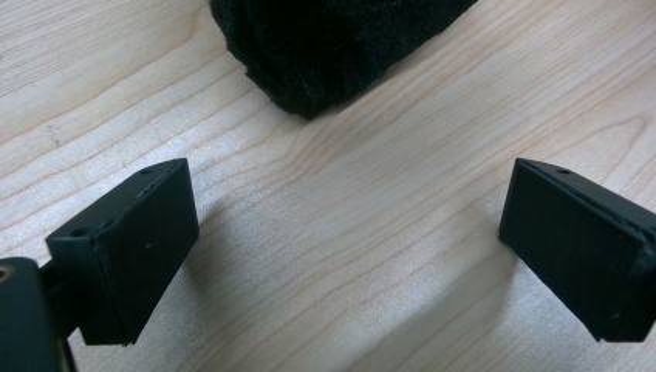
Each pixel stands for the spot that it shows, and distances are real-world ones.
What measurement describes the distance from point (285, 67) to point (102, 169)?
6.7 centimetres

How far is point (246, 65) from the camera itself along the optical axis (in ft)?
0.29

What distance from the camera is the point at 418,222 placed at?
98 mm

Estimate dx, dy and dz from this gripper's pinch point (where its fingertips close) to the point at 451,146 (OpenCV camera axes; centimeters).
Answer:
(3.5, -0.8, 0.0)

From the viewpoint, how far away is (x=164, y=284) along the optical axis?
0.239 feet

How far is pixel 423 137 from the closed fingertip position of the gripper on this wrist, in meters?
0.03

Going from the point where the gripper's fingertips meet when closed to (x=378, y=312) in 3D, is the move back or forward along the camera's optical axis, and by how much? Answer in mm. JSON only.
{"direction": "back", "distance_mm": 18}

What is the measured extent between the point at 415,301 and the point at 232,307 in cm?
4.9

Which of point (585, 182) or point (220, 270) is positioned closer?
point (585, 182)

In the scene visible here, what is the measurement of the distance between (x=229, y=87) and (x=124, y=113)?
3.6 cm

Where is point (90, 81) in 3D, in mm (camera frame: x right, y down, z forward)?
(-83, -37, 116)

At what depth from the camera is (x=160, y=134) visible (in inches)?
4.29

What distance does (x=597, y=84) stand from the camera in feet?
0.39

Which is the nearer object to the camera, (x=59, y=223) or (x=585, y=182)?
(x=585, y=182)

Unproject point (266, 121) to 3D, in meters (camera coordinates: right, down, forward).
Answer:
(-0.020, -0.021, 0.111)

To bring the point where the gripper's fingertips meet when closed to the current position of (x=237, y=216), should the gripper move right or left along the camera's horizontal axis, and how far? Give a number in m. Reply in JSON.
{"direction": "left", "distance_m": 0.031}

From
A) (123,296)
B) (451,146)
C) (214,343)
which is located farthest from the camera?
(451,146)

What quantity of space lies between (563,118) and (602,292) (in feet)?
0.24

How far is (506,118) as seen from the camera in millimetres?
112

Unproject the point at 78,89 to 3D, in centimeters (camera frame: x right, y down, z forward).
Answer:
(-8.7, -3.4, 11.5)

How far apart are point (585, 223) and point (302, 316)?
0.07 meters

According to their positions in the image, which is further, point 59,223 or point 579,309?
point 59,223

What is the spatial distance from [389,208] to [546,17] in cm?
10.3

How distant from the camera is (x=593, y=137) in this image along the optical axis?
0.361 ft

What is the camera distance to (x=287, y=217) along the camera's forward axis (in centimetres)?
9.9

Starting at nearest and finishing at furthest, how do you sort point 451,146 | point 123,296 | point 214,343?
point 123,296
point 214,343
point 451,146

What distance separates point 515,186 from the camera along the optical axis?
8.2 cm
